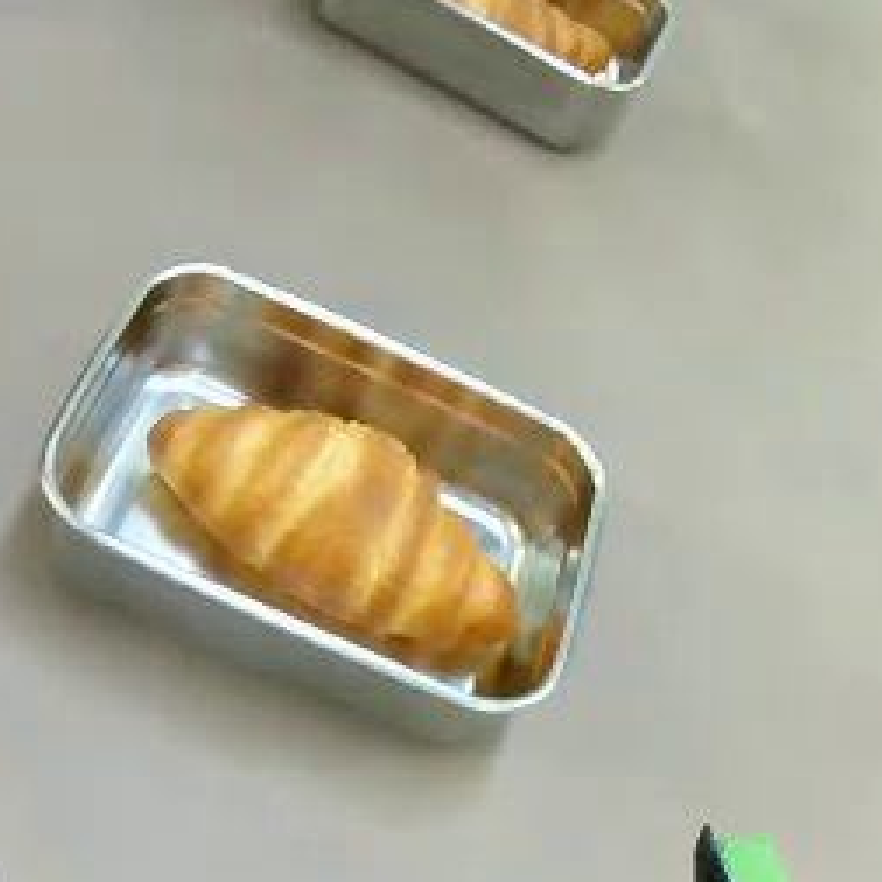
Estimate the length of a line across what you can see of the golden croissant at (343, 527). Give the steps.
Physical span ≈ 13.1 cm
Edge pixels: (225, 409), (480, 664)
Apparent span = √((480 - 225)² + (664 - 409)²) = 361 px
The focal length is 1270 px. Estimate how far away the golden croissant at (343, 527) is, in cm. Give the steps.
Depth = focal length × physical span / apparent span = 1270 × 13.1 / 361 = 46.1 cm
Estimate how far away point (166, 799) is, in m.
0.412
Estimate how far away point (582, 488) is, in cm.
46.9
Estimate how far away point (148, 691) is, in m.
0.430
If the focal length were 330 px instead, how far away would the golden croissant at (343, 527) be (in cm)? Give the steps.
Depth = focal length × physical span / apparent span = 330 × 13.1 / 361 = 12.0 cm
